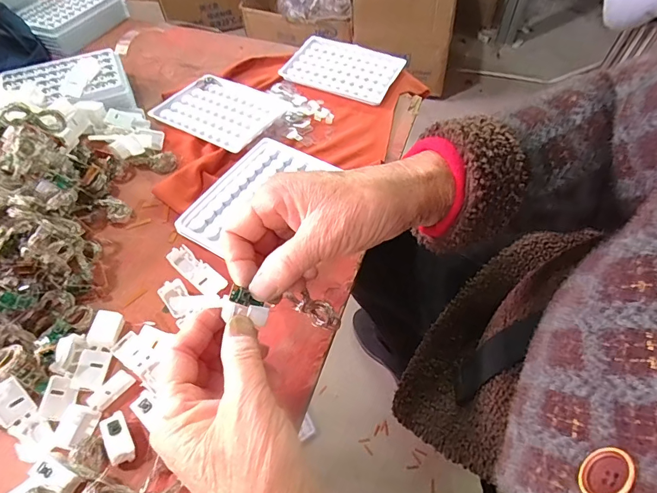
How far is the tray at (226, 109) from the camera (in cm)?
44.9
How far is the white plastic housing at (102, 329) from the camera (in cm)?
30.2
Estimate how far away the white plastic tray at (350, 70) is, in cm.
49.2
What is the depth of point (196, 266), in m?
0.326
